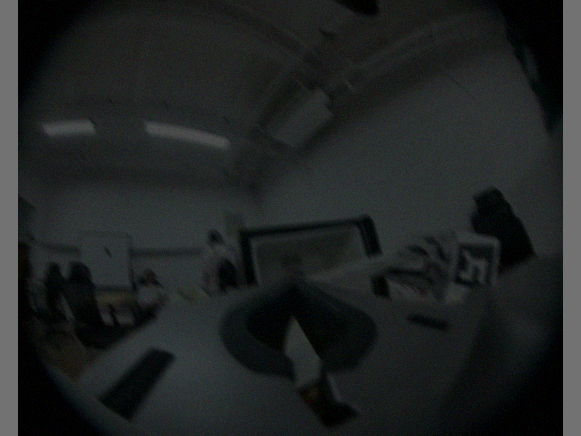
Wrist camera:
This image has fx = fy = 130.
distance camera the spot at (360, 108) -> Roughly 1.47m.
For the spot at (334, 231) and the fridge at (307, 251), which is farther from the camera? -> The fridge at (307, 251) sits farther back.
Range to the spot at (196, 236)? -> Approximately 2.24m.
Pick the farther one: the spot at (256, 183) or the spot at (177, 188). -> Probably the spot at (256, 183).
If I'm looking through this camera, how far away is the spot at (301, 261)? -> Somewhere near 0.52m.
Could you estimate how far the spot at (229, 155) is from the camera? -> Around 2.42m.
